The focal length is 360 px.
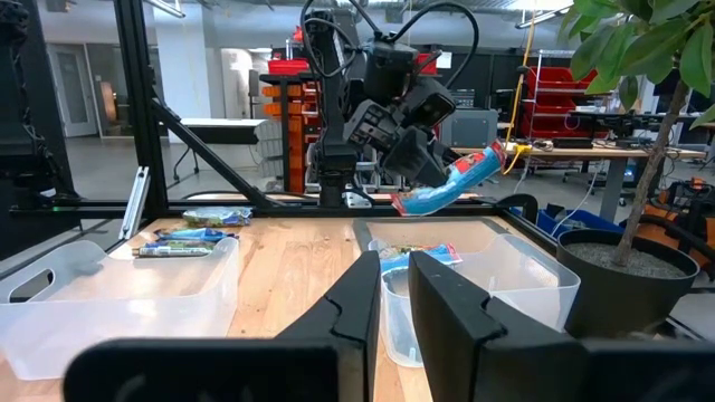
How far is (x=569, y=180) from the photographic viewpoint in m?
3.96

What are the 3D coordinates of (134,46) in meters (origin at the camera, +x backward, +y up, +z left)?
(-0.637, 0.279, 0.399)

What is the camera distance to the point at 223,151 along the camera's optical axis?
4.38 m

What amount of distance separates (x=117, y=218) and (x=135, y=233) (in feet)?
0.43

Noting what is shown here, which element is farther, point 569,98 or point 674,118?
point 569,98

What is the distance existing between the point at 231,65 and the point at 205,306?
5221 millimetres

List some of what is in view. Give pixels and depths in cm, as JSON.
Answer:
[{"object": "tub", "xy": [525, 268], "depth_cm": 43.8}]

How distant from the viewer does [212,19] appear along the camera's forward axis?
15.326 ft

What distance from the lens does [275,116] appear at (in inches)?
104.20

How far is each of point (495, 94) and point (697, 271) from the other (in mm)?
3722

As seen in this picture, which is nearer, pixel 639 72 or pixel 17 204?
pixel 639 72

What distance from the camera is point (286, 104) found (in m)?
2.50

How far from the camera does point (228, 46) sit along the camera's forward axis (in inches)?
186.77

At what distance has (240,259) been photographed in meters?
0.56

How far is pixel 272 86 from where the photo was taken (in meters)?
2.56

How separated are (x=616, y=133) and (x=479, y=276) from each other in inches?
129.20

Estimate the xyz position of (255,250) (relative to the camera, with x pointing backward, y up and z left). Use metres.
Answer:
(-0.599, -0.078, 0.172)

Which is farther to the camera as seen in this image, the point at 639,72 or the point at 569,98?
the point at 569,98
